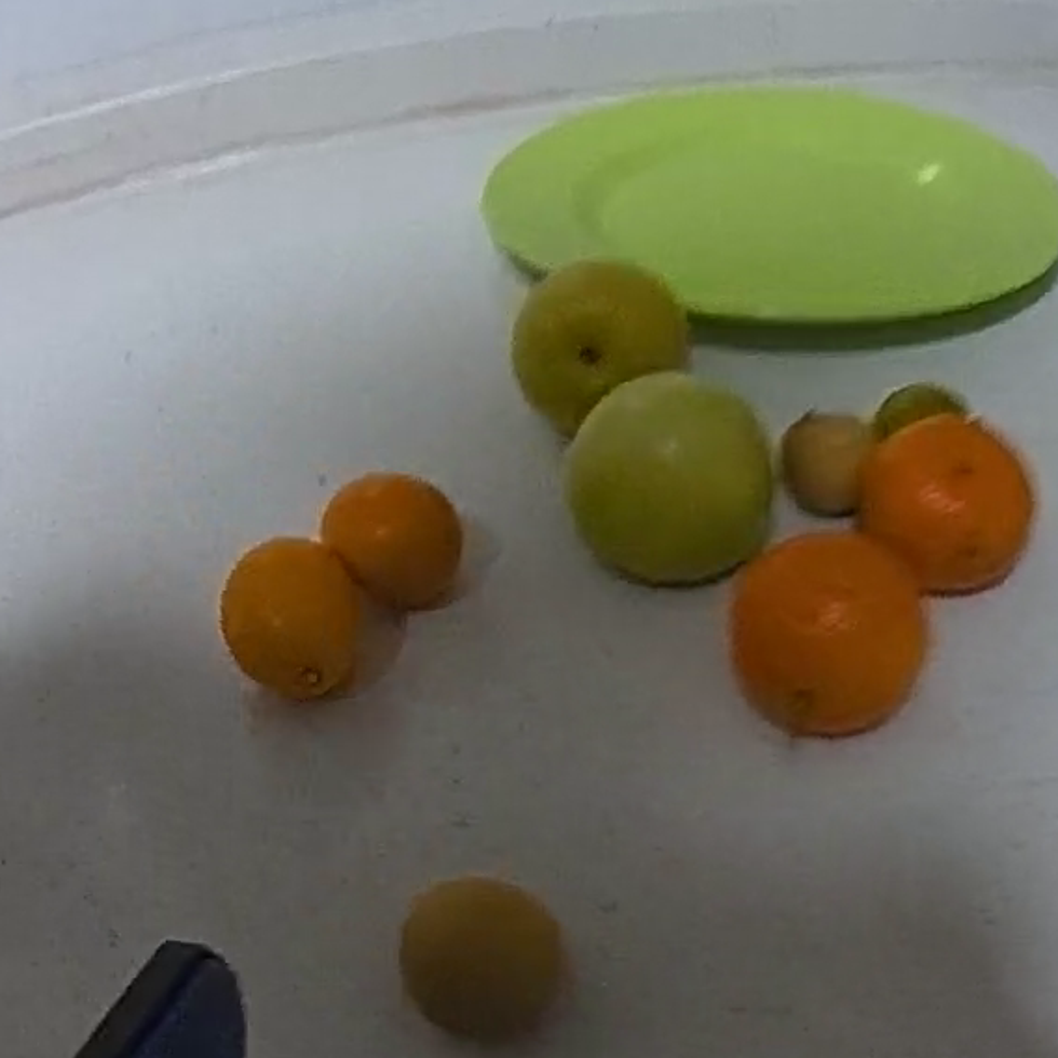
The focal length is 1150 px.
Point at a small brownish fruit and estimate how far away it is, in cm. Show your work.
Pixel: (483, 956)
Edge pixels: (397, 962), (569, 962)
Size in pixels = 569 - 397 = 172 px
Physical size: about 2.9 cm
Distance from the camera = focal length * physical size / size in pixels = 1150 * 2.9 / 172 = 19.4 cm
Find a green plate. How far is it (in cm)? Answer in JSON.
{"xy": [781, 226], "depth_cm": 41.7}
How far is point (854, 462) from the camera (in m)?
0.281
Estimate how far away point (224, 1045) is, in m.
0.102
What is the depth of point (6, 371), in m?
0.374
